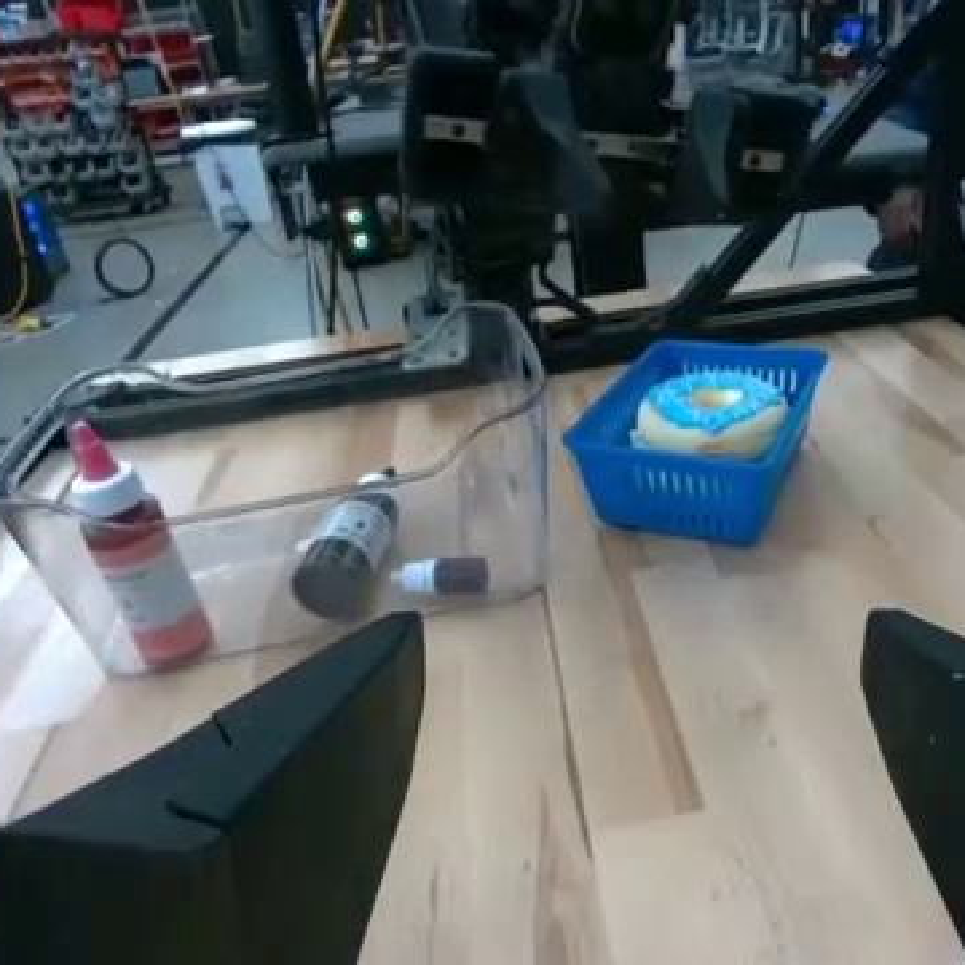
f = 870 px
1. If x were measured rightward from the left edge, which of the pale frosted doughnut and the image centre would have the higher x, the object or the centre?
the object
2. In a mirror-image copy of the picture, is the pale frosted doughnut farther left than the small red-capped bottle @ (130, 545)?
yes
